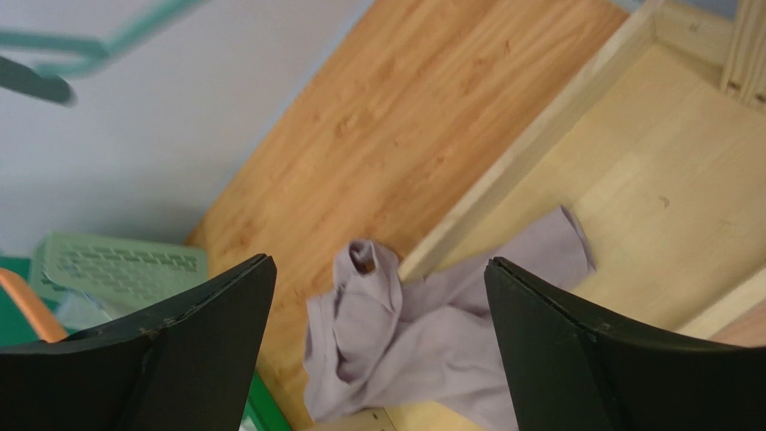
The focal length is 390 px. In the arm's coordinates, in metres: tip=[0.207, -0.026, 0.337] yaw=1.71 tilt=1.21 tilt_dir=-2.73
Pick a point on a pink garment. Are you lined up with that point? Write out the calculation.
Pink garment: pixel (403, 349)
Going straight down, the gripper lands at: (562, 289)
Gap right in the picture: about -0.179 m
Gap up in the picture: about -0.065 m
Picture right, in the arm's axes = (cos(yaw), sin(yaw)) = (cos(1.71), sin(1.71)) = (-0.139, 0.990)
Picture up, in the arm's axes = (-sin(yaw), cos(yaw)) = (-0.990, -0.139)
Move = gap right * picture right + gap up * picture up = -0.179 * (-0.139, 0.990) + (-0.065) * (-0.990, -0.139) = (0.089, -0.168) m
Goal = tip + move = (0.207, -0.026) + (0.089, -0.168) = (0.296, -0.194) m
Length of the move = sqrt(0.089^2 + (-0.168)^2) = 0.190 m
Lined up (within 0.02 m)? 0.190 >= 0.02, so no
